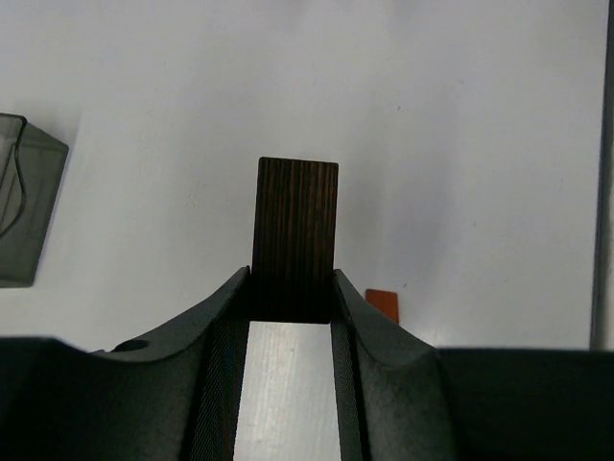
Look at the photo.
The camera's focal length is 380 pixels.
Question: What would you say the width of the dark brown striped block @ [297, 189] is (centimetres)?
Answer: I'd put it at 2.9 centimetres.

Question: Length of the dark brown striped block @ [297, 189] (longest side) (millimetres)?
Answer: I'd put the dark brown striped block @ [297, 189] at 59 millimetres.

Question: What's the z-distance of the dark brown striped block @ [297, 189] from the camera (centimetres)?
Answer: Its depth is about 13.9 centimetres.

